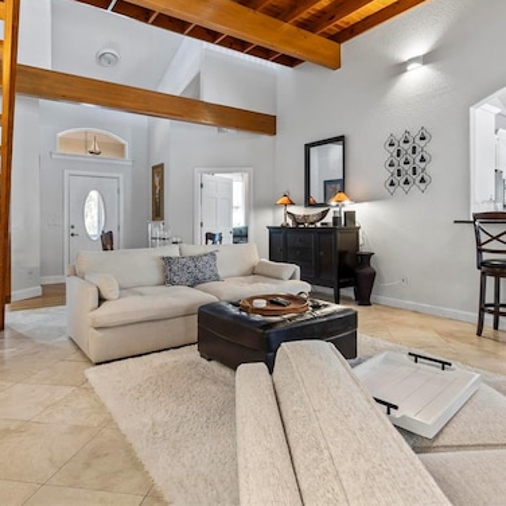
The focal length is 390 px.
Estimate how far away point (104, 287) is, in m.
2.93
